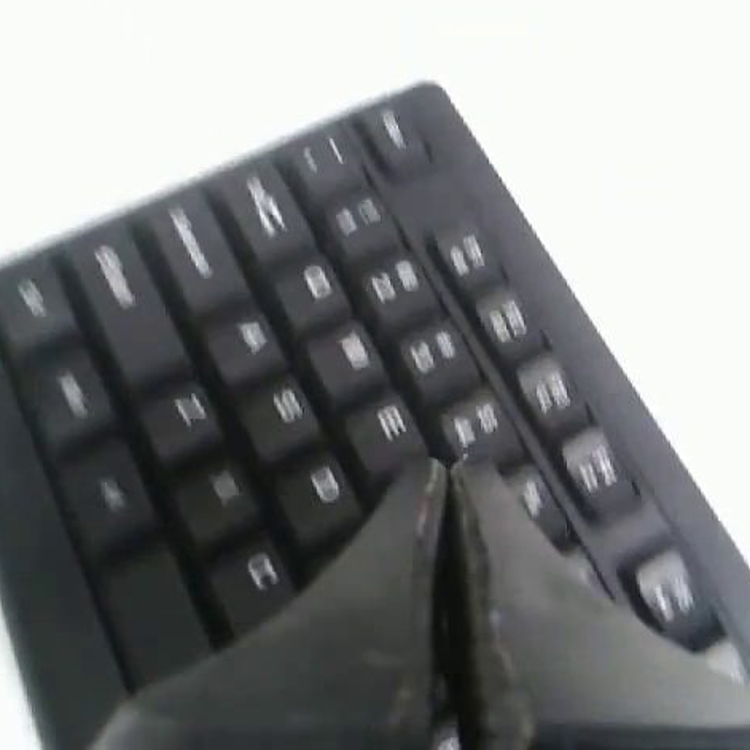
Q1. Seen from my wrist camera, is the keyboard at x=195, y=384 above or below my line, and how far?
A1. up: 2 mm

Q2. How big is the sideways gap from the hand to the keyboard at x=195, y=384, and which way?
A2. left: 55 mm

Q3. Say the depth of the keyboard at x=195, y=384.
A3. 175 mm

